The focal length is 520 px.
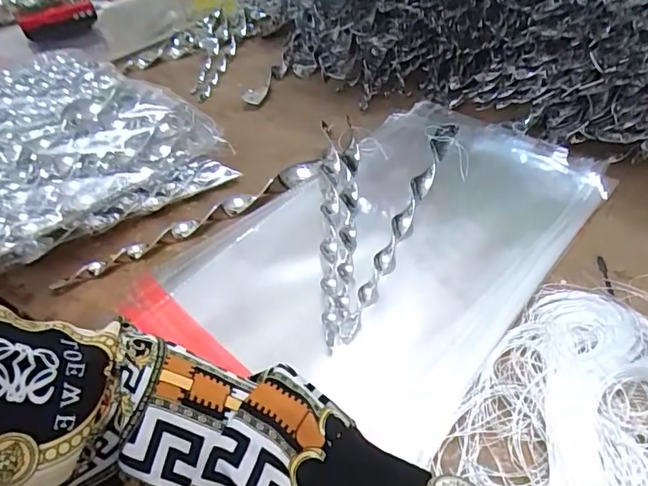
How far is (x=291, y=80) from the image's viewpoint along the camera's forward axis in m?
0.737

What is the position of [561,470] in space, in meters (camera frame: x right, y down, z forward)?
(0.137, 0.131, 0.294)

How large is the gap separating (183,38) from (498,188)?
0.566 m

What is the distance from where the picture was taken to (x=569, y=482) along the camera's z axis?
28.8 cm

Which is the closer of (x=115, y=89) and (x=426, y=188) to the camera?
(x=426, y=188)

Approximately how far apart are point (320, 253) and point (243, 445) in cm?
20.5

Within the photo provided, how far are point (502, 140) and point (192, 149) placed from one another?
1.074 ft

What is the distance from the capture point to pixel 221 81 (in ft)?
2.419

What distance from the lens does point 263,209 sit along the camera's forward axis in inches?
19.92

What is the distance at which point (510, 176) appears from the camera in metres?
0.496

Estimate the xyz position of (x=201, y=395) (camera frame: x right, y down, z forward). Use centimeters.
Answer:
(-6.4, 8.0, 28.3)

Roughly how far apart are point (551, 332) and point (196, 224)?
1.077 ft

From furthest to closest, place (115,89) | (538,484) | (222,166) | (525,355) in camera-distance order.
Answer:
(115,89) → (222,166) → (525,355) → (538,484)

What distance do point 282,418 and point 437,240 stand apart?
23.3 cm

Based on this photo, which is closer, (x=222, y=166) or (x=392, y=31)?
(x=222, y=166)

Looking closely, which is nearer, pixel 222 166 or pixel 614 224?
pixel 614 224

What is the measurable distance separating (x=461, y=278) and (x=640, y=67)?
0.295 meters

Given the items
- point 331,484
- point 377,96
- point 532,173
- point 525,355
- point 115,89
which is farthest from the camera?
point 377,96

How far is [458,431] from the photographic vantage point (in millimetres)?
326

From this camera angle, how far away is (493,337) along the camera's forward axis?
1.230 feet

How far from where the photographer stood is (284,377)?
11.41 inches

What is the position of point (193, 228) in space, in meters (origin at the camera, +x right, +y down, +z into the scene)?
(-0.123, -0.014, 0.506)

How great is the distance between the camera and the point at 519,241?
436 mm
